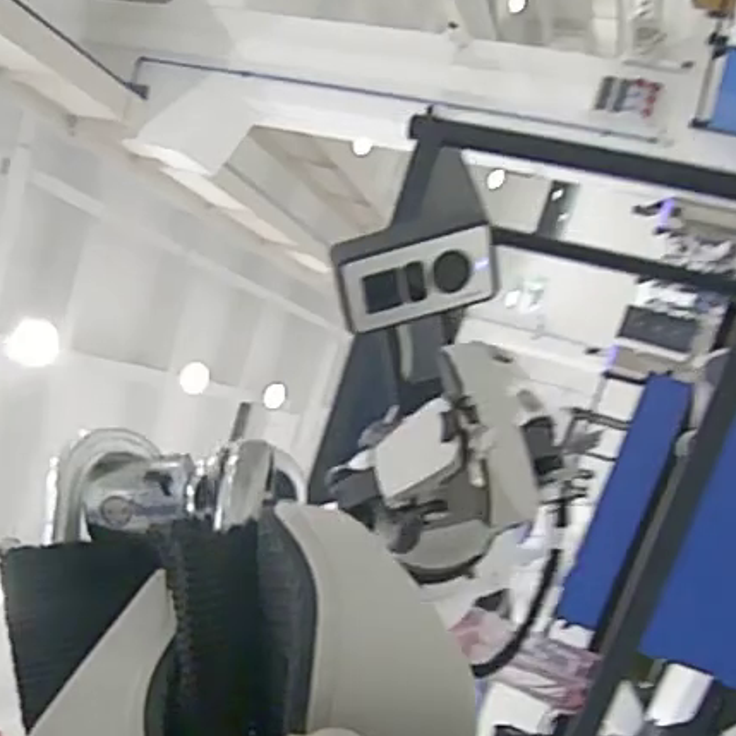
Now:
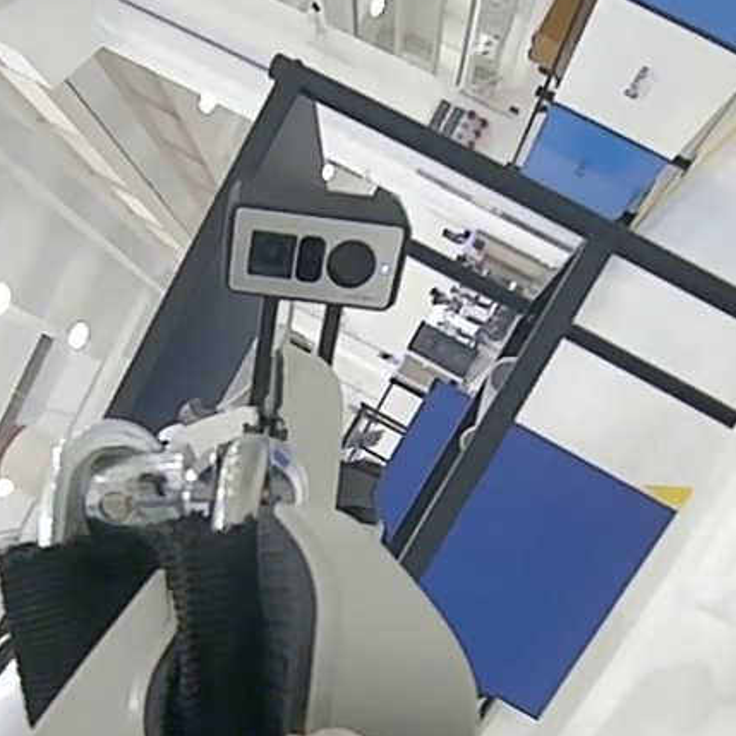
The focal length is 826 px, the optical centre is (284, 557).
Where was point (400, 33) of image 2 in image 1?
[548, 21]
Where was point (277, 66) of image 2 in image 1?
[412, 119]
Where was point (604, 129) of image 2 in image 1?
out of view
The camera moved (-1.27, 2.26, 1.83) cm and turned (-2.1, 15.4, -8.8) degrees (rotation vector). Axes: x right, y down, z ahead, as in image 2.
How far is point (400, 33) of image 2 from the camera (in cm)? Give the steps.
Same point in image 1: (548, 21)
Lens distortion: too large to triangulate
Estimated depth ≈ 573.7 cm
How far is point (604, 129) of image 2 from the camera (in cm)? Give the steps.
Same point in image 1: out of view, so can't triangulate
Estimated depth ≈ 405.7 cm
